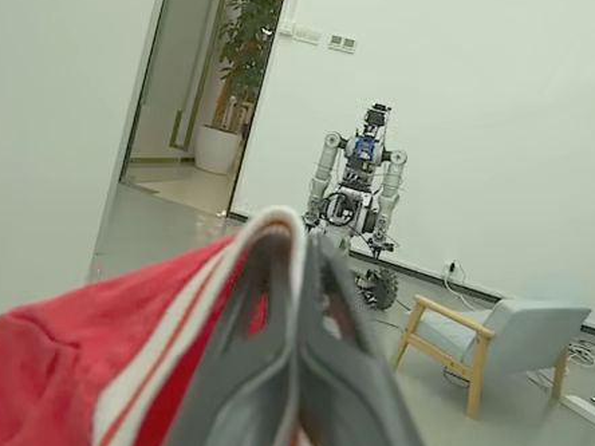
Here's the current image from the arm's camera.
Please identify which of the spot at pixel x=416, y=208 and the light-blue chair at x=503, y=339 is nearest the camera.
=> The light-blue chair at x=503, y=339, by the look of it.
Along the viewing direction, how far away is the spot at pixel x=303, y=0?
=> Depth: 14.2 feet.
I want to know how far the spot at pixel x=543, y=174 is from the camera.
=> 13.4 feet.
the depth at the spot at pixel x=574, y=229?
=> Roughly 13.3 feet from the viewpoint.
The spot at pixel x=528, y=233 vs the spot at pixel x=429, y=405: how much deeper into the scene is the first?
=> Roughly 5.2 feet.
